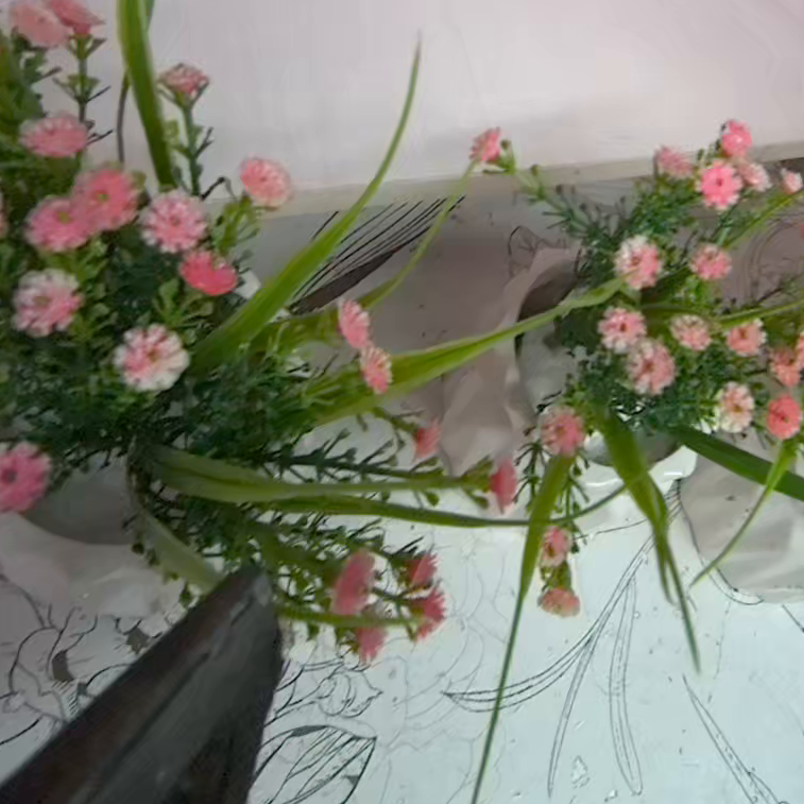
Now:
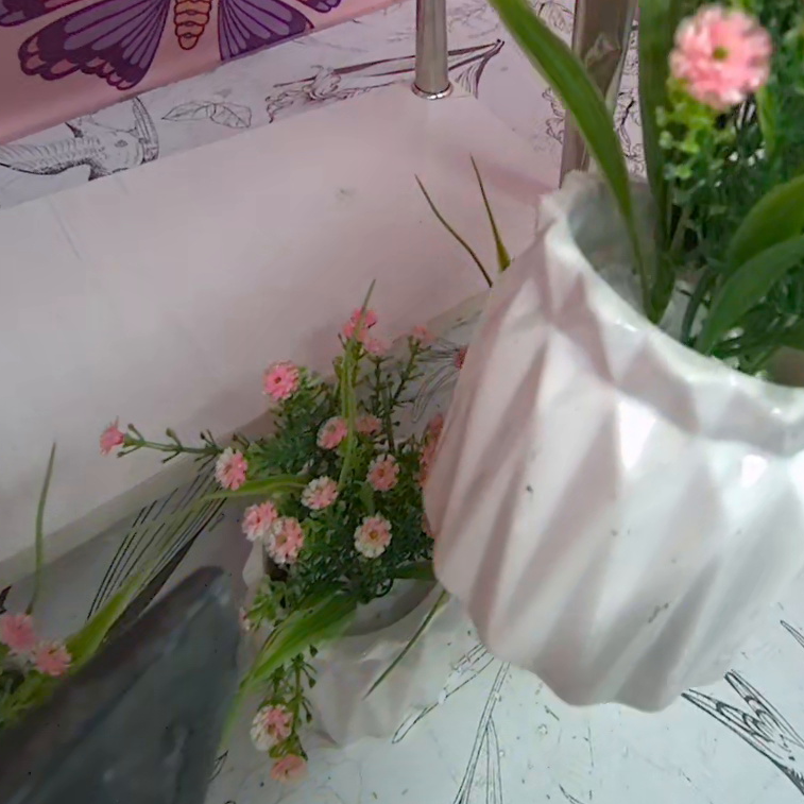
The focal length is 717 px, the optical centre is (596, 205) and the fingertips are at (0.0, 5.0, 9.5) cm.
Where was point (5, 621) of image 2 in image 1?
[345, 310]
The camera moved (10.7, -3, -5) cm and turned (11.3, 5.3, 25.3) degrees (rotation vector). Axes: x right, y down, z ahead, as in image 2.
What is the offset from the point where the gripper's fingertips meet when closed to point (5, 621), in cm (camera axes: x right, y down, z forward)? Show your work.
Match in image 1: (345, 310)
Lens distortion: small
With the camera's turn undone = (345, 310) rotated by (-11.3, -5.3, -25.3) degrees = (360, 588)
Disparity in x = 360 - 5 = 355 px
Pixels from centre = 360 - 596 = -236 px
Depth = (focal length * move right - pixels from centre * move ahead) / disparity = (717 * 10.7 - (-236) * (-5)) / 355 = (7671.9 - 1180) / 355 = 6491.9 / 355 = 18.3 cm
Right of the camera: about -15.1 cm
Down from the camera: about 10.0 cm
Offset = (right, down, depth) - fingertips = (-15.1, 10.0, 18.3) - (0.0, 5.0, 9.5) = (-15.1, 5.0, 8.8) cm
Between the fingers? no
